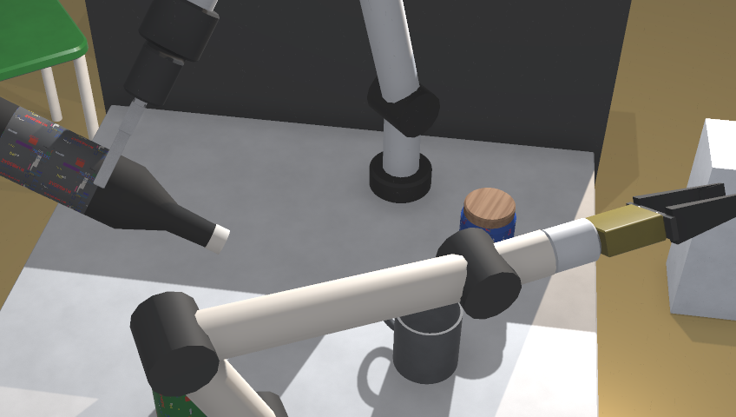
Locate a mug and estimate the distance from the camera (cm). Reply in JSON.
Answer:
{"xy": [427, 349], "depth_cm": 121.5}

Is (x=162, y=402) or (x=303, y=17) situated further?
(x=303, y=17)

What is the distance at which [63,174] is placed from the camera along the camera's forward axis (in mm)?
1142

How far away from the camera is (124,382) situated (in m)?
1.252

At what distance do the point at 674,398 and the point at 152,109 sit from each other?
1304mm

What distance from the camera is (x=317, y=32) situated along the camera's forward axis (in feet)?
4.960

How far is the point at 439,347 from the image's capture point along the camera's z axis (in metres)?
1.216

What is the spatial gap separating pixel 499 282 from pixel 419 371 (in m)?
0.287

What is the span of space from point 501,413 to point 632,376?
3.955 ft

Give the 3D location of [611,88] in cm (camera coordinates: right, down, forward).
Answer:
(33.7, -16.6, 150.2)

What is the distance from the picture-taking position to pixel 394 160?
146.1 centimetres

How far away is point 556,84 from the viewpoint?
151.1 centimetres

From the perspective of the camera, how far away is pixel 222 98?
1613 millimetres

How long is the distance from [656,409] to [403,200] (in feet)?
3.506

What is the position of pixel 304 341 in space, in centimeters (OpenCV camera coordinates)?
(-7.7, 16.0, 130.2)

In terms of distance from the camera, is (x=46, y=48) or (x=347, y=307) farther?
(x=46, y=48)

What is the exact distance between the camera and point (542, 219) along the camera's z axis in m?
1.470

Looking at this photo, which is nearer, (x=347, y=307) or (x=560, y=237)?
(x=347, y=307)
